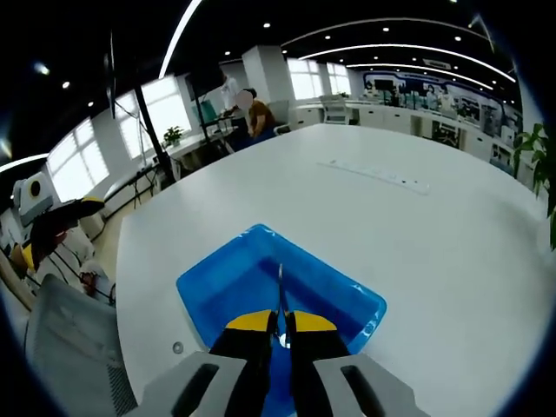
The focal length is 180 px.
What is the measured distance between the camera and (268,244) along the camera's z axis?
0.210m

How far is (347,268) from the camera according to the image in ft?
0.671

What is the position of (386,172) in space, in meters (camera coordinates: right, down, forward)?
(0.251, -0.118, 0.372)

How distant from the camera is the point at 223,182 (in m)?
0.499

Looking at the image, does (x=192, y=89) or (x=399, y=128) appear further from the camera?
(x=399, y=128)

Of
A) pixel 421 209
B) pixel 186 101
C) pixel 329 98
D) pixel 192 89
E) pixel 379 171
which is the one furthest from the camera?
pixel 186 101

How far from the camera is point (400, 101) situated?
3.190 metres

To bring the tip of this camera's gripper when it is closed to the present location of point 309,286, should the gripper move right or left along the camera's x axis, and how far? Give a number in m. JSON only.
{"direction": "right", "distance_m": 0.027}

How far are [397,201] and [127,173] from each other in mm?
4368

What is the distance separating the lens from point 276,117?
2003mm

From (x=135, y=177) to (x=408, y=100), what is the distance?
17.470 ft

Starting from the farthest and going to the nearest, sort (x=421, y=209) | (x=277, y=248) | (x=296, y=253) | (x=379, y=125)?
(x=379, y=125) → (x=421, y=209) → (x=277, y=248) → (x=296, y=253)

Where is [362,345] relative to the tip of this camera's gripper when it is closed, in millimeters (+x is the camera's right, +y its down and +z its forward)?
(51, 20, -32)

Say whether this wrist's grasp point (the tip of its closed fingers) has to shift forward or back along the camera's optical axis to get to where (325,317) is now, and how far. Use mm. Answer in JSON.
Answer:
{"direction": "forward", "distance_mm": 34}

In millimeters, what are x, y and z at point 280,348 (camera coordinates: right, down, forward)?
(0, 118, 142)

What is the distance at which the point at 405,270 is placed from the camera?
0.178 m

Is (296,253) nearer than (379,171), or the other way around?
(296,253)

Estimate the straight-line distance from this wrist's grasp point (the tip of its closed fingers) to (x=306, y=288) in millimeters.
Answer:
66

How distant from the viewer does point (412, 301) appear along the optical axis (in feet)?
0.479

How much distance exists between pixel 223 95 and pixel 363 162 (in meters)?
2.487

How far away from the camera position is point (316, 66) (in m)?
3.915

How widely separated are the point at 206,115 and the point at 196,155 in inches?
40.67

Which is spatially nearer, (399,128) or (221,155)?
(399,128)

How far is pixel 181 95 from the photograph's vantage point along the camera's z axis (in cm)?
289.5

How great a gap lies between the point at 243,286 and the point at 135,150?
4.201 metres

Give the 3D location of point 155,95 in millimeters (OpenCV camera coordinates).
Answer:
(-2642, -2672, 2503)

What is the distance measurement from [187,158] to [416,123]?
10.873 feet
